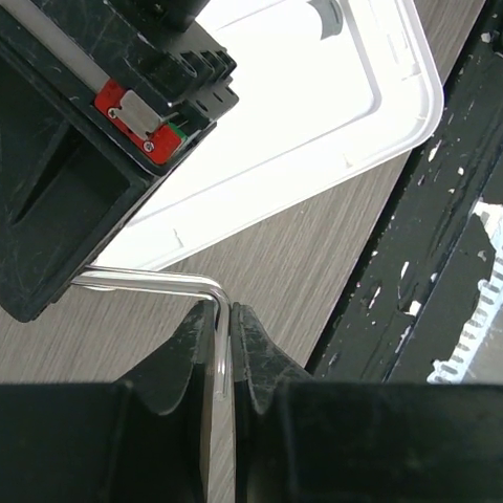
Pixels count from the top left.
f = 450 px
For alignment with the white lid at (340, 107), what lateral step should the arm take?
Right 3.4 inches.
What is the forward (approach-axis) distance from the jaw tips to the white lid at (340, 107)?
8.2 inches.
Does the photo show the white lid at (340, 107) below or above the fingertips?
Above.
